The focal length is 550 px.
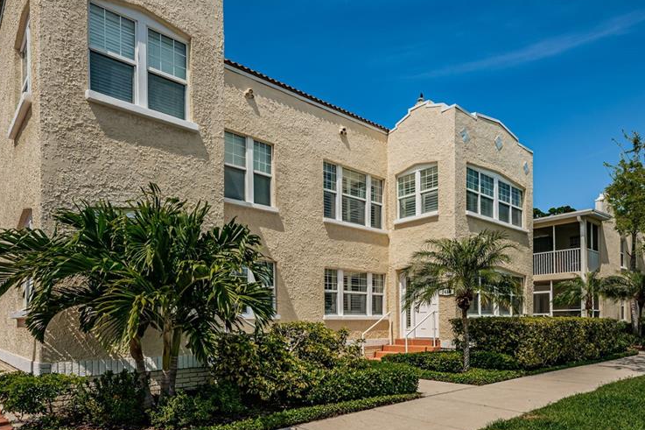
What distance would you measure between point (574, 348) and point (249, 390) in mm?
11632

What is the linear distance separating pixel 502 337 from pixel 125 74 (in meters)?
11.3

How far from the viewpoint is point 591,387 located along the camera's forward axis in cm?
1202

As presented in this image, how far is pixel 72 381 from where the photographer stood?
7.86 metres

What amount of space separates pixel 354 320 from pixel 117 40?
10560 mm

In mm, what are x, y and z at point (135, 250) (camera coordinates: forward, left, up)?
(7501, 2481, -472)

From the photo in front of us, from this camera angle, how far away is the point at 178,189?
34.1 ft

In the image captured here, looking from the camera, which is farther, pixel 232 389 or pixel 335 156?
pixel 335 156

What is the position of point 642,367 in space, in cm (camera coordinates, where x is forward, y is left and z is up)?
(1564, -924, -439)

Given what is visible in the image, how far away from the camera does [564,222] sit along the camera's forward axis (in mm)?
26303

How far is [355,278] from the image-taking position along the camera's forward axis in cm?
1742

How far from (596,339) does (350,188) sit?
31.1 feet

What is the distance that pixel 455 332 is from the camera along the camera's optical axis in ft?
51.0

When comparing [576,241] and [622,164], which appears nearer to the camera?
[622,164]

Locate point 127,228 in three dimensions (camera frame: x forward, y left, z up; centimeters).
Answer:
(758, 261, -17)

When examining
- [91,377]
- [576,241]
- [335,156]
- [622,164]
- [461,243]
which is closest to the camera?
[91,377]

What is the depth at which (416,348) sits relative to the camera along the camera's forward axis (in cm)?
1704

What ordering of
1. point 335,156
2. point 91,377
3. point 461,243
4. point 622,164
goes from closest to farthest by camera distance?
point 91,377, point 461,243, point 335,156, point 622,164

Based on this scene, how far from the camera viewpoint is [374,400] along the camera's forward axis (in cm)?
1008

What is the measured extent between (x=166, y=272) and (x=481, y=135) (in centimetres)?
1366

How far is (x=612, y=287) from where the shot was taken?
22251mm

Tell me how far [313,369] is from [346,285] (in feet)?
23.7

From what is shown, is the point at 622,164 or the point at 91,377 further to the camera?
the point at 622,164
